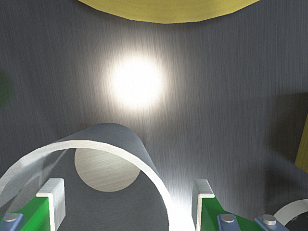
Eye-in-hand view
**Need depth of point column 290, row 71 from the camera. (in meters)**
0.188

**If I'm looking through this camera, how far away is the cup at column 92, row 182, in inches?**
7.6

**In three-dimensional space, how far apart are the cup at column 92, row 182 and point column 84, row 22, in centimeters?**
11.0

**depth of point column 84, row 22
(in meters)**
0.177

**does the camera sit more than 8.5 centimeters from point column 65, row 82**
Yep.

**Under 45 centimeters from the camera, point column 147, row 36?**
Yep.

